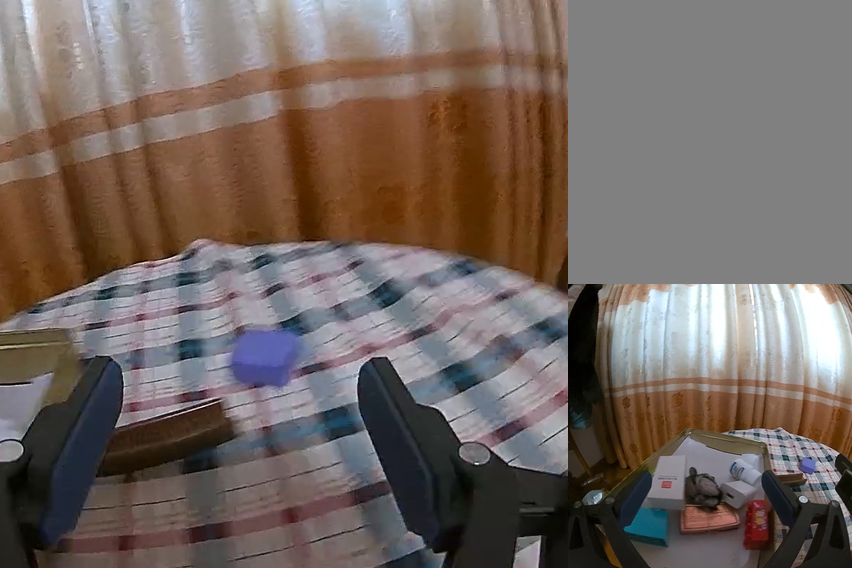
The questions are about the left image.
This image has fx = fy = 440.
<question>Any idea how wide the small purple cube at (264, 358) is? Say it as you would aloud.</question>
<answer>five centimetres</answer>
<question>I'm trying to figure out if the small purple cube at (264, 358) or the brown wooden comb at (173, 436) is closer to the camera. Which?</question>
<answer>the brown wooden comb</answer>
<question>If you measured straight from the small purple cube at (264, 358) to the brown wooden comb at (173, 436) with a ruler, what would you get? Say it as you would aloud.</question>
<answer>eight centimetres</answer>
